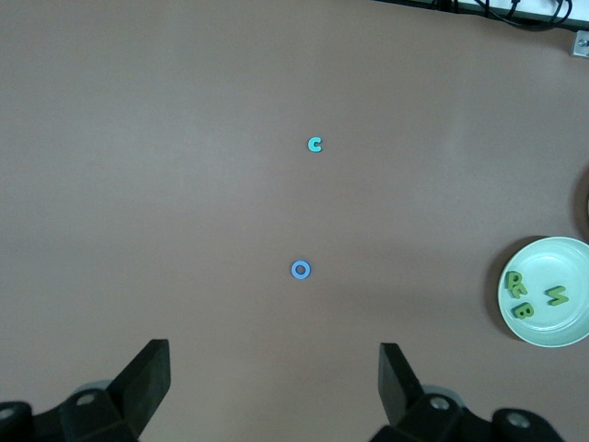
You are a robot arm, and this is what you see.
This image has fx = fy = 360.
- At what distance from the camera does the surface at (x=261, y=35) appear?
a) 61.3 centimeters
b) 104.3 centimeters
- a
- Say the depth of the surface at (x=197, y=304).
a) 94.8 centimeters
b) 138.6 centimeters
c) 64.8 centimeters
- c
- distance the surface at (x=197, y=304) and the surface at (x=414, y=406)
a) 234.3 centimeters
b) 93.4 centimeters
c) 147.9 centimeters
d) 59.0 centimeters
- d
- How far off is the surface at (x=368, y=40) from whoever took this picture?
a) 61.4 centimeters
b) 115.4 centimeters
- a
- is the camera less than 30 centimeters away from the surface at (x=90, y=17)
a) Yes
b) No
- b
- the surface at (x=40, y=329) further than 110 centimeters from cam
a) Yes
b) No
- b
